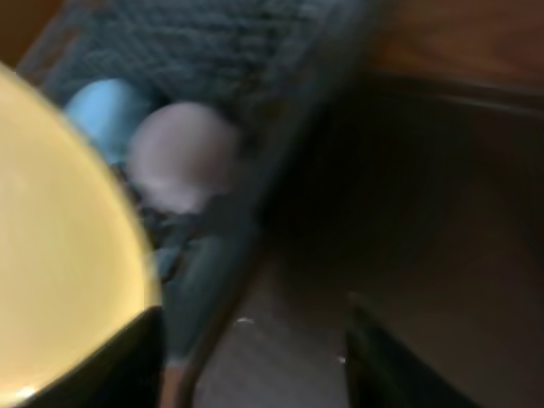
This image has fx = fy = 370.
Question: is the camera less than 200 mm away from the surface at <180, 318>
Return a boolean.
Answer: False

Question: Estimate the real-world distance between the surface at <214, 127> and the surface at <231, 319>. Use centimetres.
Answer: 19 cm.

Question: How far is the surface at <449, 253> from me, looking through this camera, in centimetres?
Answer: 31 cm.

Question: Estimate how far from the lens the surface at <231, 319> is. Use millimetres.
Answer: 358 mm.

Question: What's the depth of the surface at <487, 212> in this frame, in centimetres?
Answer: 31 cm.

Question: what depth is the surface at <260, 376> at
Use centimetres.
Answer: 33 cm.

